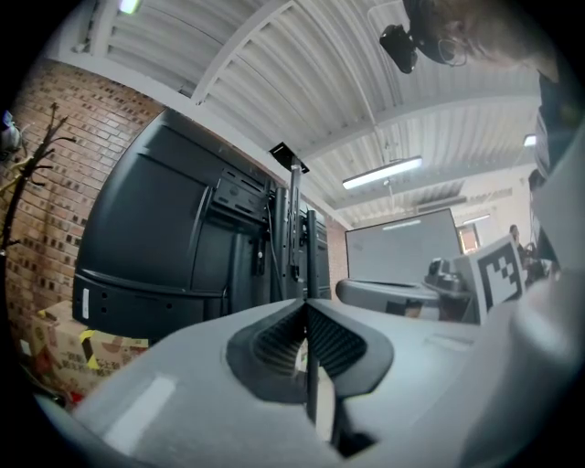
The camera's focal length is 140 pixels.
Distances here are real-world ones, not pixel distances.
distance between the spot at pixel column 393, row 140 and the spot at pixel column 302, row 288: 226.6 cm
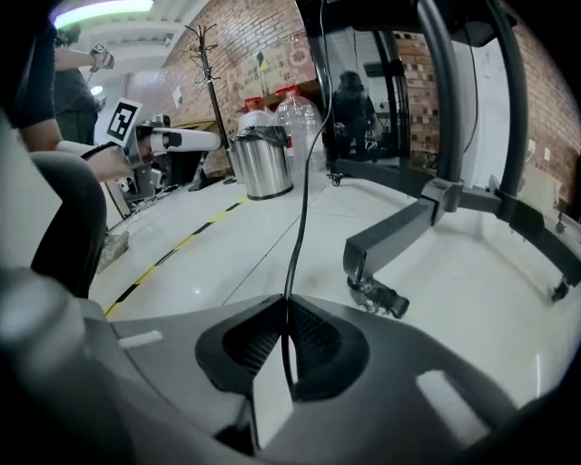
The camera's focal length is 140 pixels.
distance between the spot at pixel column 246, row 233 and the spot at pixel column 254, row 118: 63.2 cm
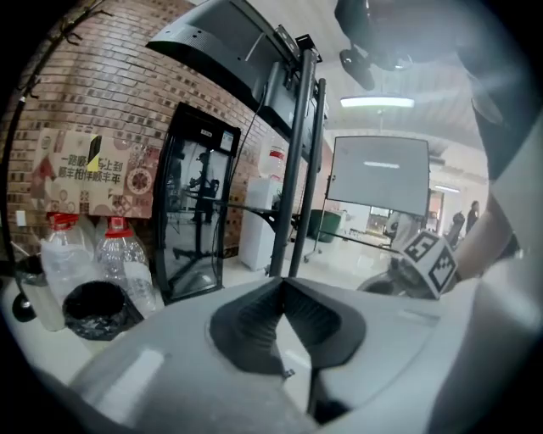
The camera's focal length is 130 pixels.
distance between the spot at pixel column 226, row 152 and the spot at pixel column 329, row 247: 234.3 cm
